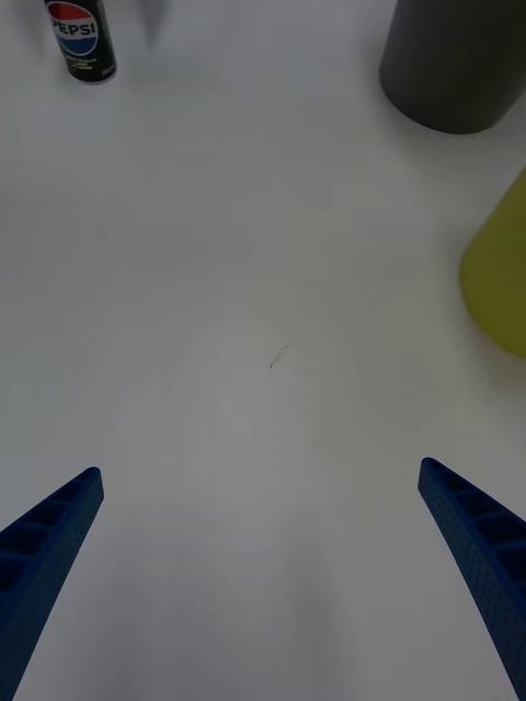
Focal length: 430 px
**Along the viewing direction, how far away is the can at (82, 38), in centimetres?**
40 centimetres.

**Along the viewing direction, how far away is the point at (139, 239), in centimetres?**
39 centimetres.

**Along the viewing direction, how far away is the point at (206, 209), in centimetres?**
40 centimetres.

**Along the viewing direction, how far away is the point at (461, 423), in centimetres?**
36 centimetres.

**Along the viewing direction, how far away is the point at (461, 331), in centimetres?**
39 centimetres.

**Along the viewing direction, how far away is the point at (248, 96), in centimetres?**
47 centimetres.

